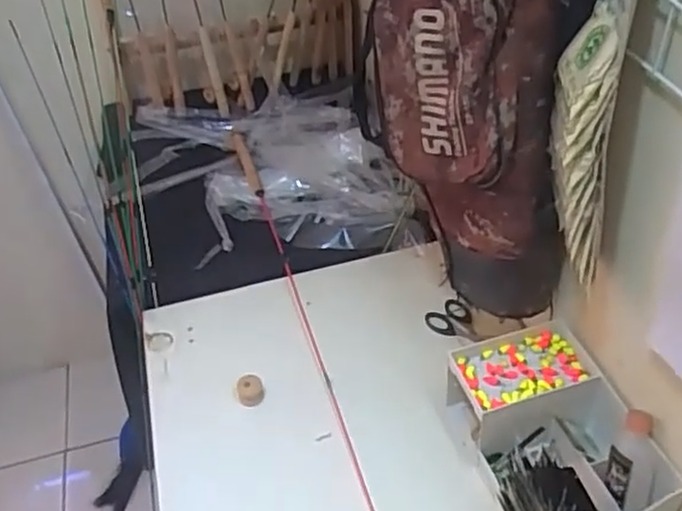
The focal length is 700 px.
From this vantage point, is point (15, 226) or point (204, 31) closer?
point (204, 31)

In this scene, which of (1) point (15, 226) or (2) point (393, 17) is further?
(1) point (15, 226)

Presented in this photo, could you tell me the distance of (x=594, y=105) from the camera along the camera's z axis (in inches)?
22.01

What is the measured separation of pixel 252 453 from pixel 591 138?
20.61 inches

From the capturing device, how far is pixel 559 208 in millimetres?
637

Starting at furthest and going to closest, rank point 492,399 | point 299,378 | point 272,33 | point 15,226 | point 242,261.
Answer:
1. point 15,226
2. point 272,33
3. point 242,261
4. point 299,378
5. point 492,399

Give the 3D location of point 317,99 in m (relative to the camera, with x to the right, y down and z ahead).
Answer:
(-0.043, -0.288, 1.287)

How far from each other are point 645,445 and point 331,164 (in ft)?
2.138

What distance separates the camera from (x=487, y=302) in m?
0.811

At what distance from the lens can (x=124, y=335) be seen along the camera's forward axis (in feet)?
3.297

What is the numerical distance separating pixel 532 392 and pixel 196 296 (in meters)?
0.500

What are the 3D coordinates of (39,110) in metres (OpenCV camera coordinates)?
(-0.578, -0.279, 1.342)

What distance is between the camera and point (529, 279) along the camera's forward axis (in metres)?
0.775

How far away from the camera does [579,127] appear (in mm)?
571

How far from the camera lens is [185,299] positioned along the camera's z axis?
101.6cm

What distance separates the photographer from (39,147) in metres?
1.396

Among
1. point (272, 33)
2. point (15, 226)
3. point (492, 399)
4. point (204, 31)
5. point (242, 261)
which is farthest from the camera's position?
point (15, 226)

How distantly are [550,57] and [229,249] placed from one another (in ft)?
1.947

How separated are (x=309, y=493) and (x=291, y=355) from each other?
0.673ft

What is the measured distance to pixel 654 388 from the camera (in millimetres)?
670

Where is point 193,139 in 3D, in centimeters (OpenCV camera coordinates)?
(-27.1, -21.3, 128.2)

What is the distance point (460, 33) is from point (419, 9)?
0.150 ft

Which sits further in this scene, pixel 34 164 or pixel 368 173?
pixel 34 164
